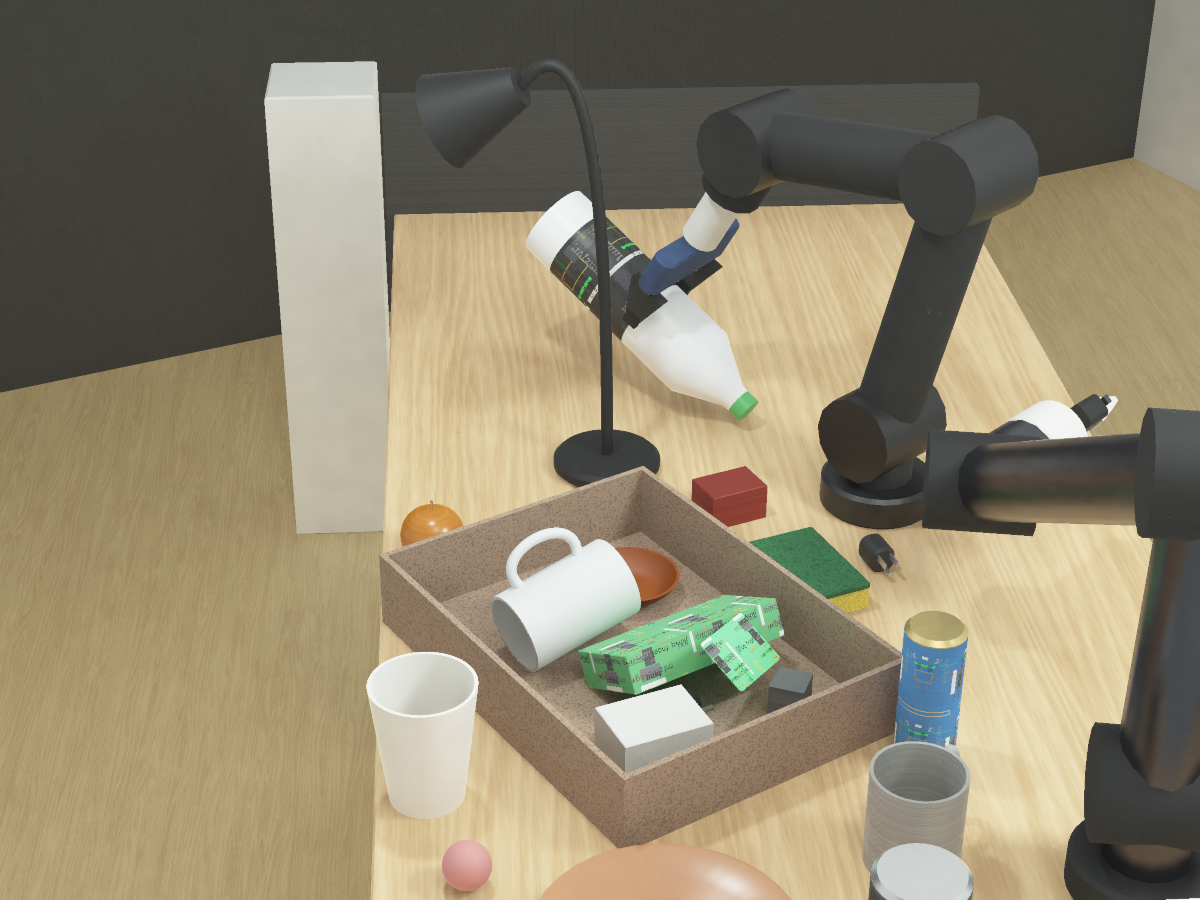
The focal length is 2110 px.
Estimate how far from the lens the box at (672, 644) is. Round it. 1.8 m
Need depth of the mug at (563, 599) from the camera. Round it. 1.9 m
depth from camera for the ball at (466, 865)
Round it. 1.6 m
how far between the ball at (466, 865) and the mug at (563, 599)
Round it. 0.3 m
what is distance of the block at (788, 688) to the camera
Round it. 1.8 m
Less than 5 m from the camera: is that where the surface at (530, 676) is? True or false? true
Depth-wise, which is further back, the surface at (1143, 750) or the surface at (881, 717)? the surface at (881, 717)
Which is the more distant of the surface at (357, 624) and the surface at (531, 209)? the surface at (357, 624)
